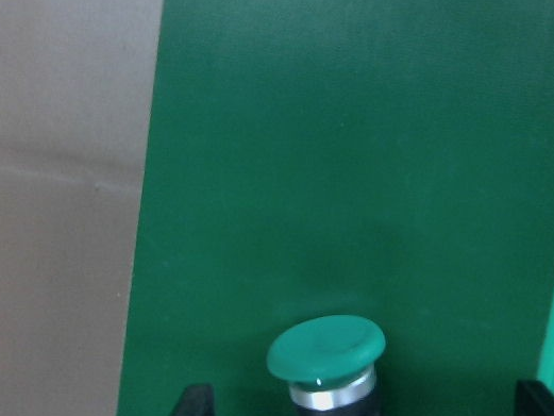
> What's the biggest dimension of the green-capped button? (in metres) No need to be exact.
0.04 meters
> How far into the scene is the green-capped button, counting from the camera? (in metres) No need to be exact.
0.16 meters
